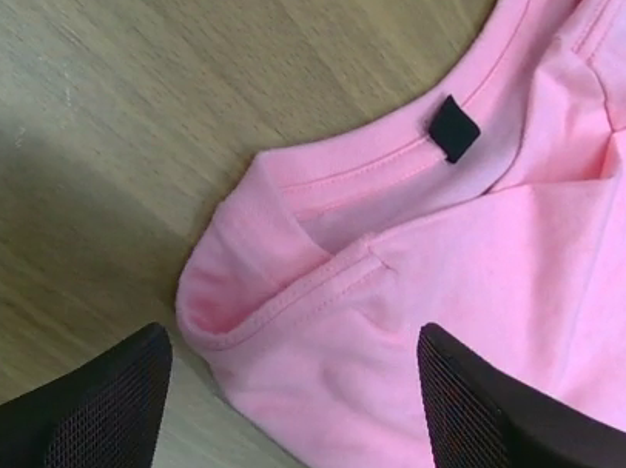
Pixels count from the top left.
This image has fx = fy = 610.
Operator: Give the horizontal offset in the image from the fingertips to the t-shirt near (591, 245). [meters] Reply in plain English.
Robot: My estimate is 0.110 metres right.
Operator: How far does the hand need to go straight ahead to be even with the t-shirt? [meters] Reply in plain English.
Robot: Roughly 0.067 metres ahead of the tips.
